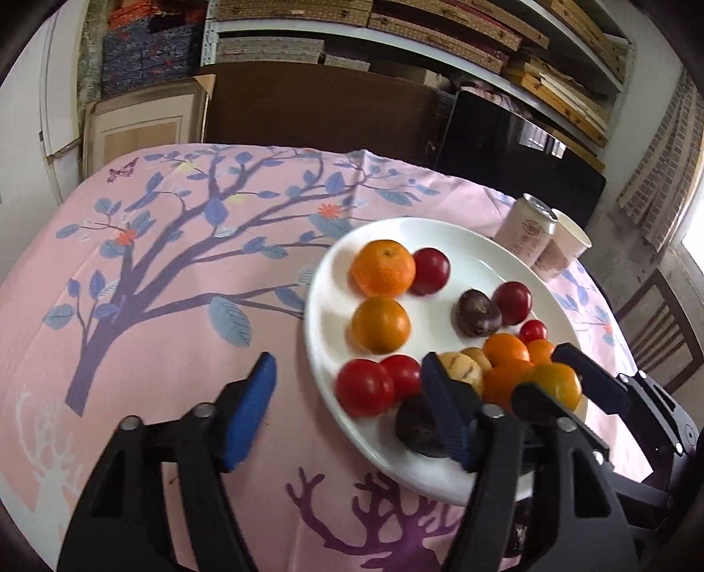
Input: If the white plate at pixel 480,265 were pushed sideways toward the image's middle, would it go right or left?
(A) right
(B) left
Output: B
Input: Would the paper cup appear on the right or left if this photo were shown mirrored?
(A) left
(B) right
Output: A
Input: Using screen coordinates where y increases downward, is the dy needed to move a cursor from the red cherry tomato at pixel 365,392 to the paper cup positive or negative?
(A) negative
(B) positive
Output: A
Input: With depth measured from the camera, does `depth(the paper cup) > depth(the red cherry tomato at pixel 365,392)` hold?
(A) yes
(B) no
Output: A
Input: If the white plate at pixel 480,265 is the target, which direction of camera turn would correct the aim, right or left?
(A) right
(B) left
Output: A
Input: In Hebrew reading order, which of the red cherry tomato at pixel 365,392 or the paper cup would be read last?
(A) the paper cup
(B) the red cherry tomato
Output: B
